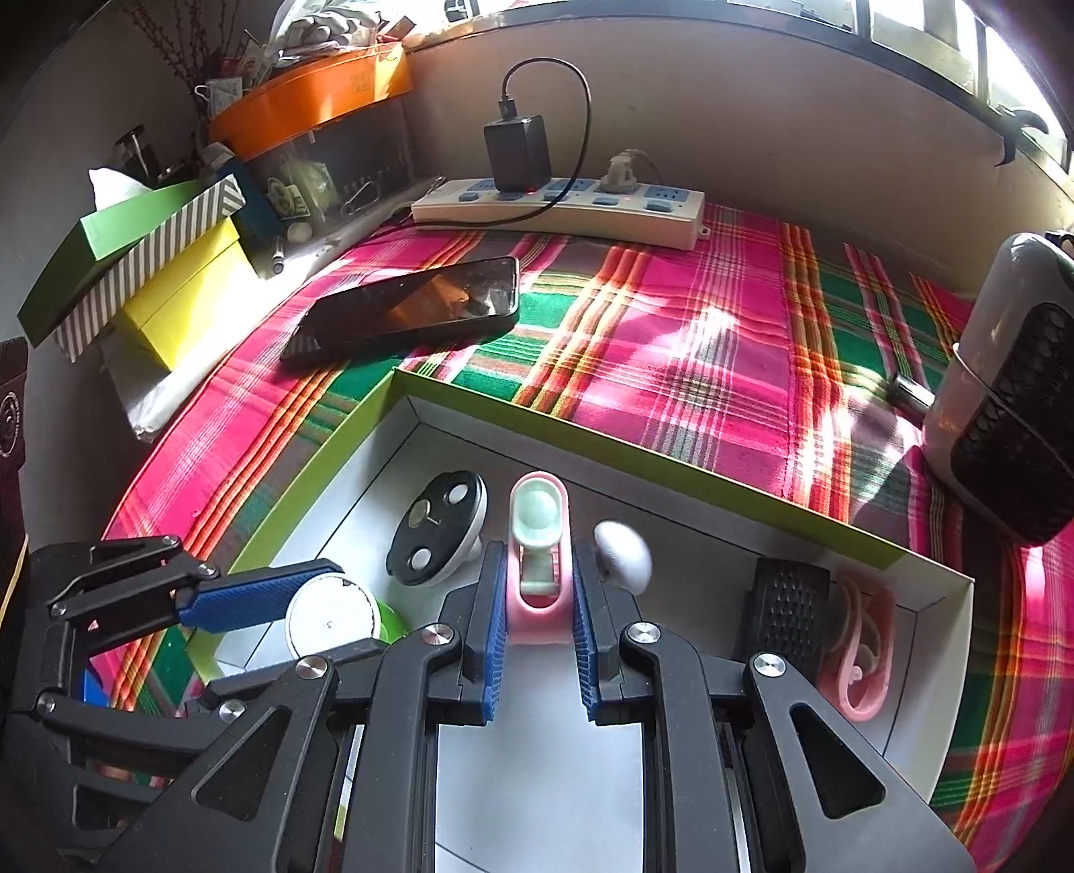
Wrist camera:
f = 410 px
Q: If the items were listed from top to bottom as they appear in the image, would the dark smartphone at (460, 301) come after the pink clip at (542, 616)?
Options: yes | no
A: no
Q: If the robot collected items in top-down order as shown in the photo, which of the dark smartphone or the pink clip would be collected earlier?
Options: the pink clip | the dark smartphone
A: the dark smartphone
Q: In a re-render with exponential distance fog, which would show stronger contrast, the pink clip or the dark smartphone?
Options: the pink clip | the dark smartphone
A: the pink clip
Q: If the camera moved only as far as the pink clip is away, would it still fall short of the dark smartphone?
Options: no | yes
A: yes
